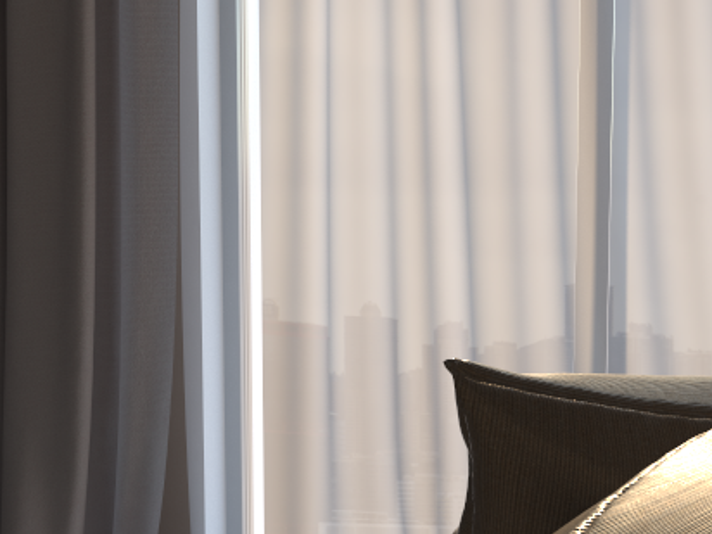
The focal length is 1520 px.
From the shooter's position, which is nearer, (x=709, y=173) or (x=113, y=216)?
(x=709, y=173)

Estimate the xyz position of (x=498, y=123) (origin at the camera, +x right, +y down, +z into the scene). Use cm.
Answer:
(29, -29, 309)

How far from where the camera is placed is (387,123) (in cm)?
318

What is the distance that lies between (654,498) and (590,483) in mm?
305

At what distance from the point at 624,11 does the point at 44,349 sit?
1.39m

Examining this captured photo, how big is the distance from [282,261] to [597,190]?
679mm

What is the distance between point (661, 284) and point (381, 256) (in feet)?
1.93

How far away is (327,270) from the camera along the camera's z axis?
10.7 ft

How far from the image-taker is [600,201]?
3072 millimetres

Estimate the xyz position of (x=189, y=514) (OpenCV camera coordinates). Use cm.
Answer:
(-37, 56, 341)

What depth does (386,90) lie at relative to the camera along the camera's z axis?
125 inches

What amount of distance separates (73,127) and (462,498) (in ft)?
3.70

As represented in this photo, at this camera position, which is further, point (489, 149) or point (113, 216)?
point (113, 216)

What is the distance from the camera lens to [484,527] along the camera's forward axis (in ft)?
2.73

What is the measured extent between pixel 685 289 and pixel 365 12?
868 mm

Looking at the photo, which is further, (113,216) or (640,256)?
(113,216)

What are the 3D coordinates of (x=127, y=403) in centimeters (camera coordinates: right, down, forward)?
(-48, 29, 323)

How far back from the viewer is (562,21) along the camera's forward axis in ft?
10.0

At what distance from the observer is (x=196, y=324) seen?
3322 millimetres

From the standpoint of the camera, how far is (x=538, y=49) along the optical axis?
3.16 metres

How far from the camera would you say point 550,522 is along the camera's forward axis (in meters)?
0.80
